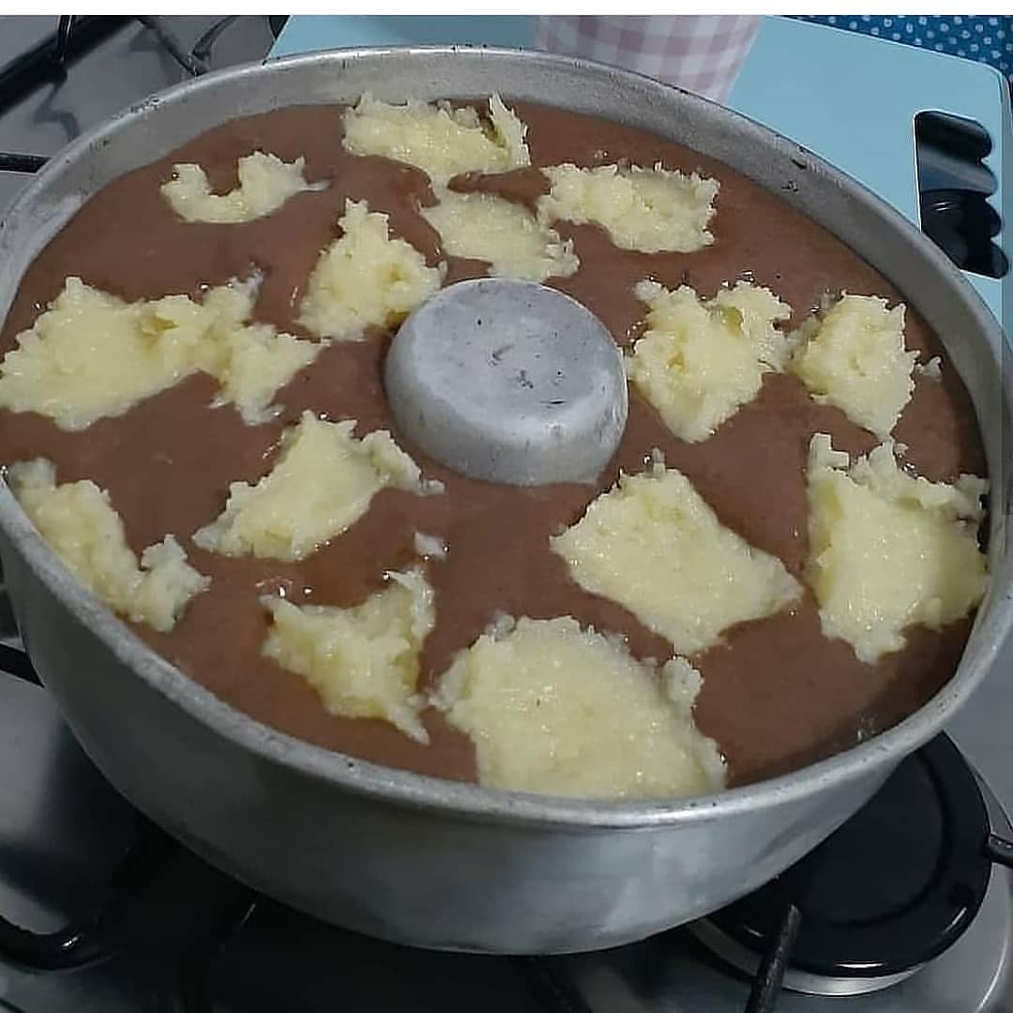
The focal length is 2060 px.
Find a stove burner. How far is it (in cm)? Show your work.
Pixel: (873, 885)
Edges: (751, 973), (983, 802)
Apparent size = √((983 − 751)² + (973 − 802)²) = 288 px
Actual size ≈ 7.5 cm
Distance = focal length × actual size / apparent size = 2060 × 7.5 / 288 = 53.6 cm
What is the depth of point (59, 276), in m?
0.552
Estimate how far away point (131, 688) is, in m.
0.450
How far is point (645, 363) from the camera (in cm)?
56.2
